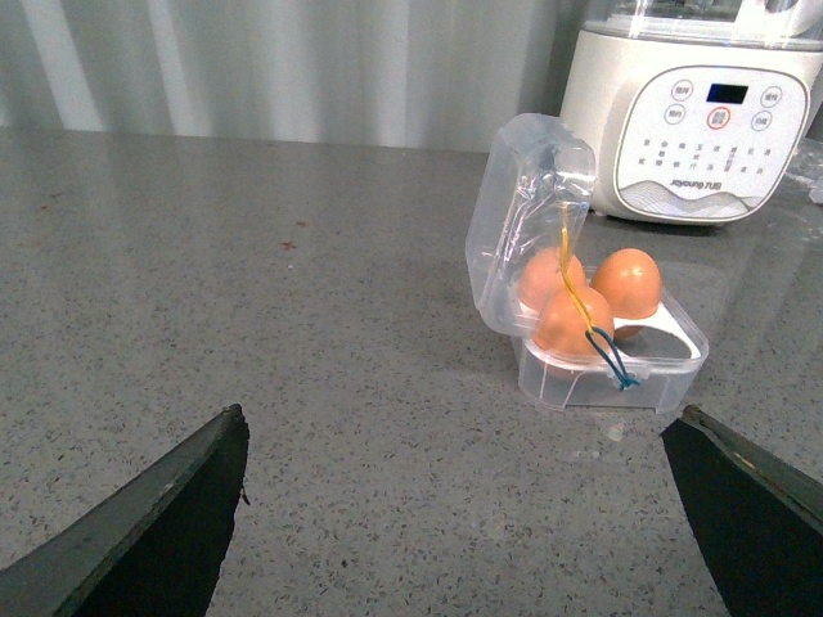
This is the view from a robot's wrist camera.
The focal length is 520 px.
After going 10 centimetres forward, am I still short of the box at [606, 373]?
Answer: Yes
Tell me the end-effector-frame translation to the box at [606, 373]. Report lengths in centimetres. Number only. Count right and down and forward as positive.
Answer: +9.0, +8.5, +13.3
